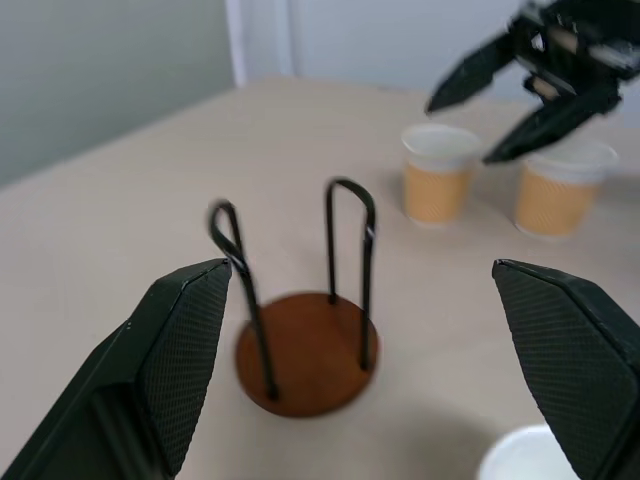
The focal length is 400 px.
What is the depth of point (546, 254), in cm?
35.8
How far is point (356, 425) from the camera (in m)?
0.240
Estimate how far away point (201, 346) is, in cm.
8.2
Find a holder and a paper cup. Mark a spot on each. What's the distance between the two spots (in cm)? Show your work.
Holder: pixel (325, 327), depth ≈ 29.0 cm
Paper cup: pixel (443, 169), depth ≈ 35.3 cm
Offset across the image ≈ 16.7 cm
Depth offset = 35.3 − 29.0 = 6.3 cm
Straight-line distance = √(offset across the image² + depth offset²) = √(16.7² + 6.3²) = 17.8 cm
